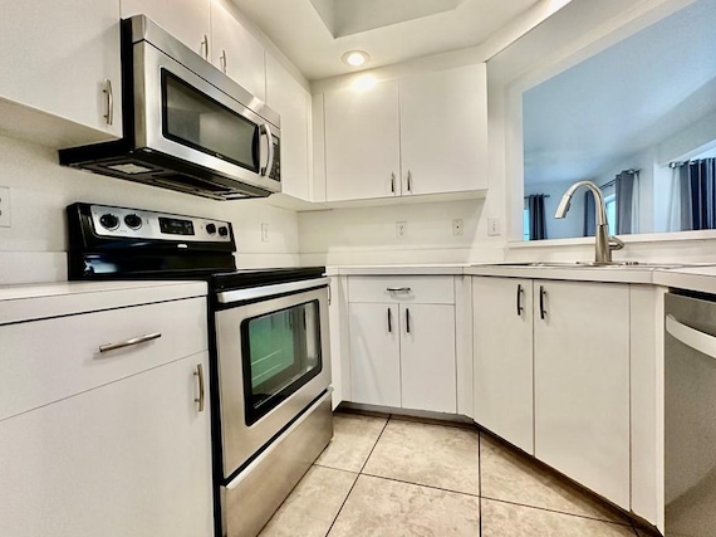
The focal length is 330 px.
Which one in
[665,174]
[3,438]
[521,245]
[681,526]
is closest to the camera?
[3,438]

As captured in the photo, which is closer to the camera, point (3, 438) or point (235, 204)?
point (3, 438)

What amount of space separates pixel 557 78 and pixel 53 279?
2.62 metres

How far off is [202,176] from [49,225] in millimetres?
500

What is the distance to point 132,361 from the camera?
79cm

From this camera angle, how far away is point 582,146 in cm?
196

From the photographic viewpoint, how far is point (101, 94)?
3.25 ft

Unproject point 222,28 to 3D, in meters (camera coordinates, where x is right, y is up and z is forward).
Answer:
(-0.59, 1.05, 1.46)

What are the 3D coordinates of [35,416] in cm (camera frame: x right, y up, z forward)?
(-57, -26, 61)

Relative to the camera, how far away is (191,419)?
3.07ft

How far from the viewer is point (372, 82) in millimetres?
2134

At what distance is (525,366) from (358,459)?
0.90m

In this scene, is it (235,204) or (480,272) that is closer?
(480,272)

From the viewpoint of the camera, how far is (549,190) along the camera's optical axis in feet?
7.09

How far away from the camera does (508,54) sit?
6.05 feet

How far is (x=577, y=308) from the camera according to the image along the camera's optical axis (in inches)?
46.4

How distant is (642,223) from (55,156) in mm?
2422

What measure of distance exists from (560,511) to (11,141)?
2.21 metres

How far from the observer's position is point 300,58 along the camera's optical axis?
2.02 metres

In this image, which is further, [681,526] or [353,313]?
[353,313]

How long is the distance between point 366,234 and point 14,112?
6.04 ft

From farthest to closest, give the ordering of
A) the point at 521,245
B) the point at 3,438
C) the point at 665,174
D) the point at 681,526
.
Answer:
the point at 521,245
the point at 665,174
the point at 681,526
the point at 3,438

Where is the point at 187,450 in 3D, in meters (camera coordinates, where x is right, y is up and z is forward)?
(-0.46, -0.49, 0.92)
